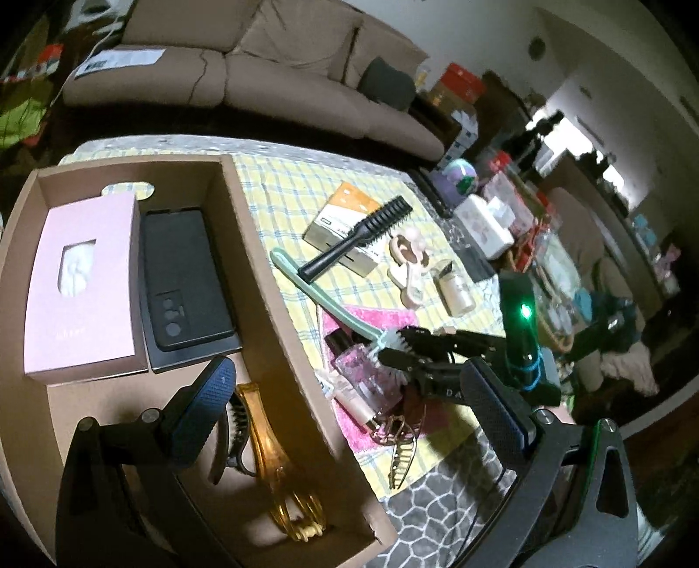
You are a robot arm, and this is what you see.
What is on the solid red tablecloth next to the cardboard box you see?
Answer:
The cloth is yellow checked, not red; a hairbrush and other small items are on it.
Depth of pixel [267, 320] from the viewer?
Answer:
0.172 metres
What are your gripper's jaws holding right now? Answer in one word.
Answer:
Nothing
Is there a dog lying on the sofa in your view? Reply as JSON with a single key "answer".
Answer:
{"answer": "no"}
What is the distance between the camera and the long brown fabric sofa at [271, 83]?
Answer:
0.741 metres
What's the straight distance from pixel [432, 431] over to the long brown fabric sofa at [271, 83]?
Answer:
1.067 metres
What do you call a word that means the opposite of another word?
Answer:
An antonym
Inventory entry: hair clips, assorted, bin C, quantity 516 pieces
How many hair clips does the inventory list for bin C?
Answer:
516 pieces
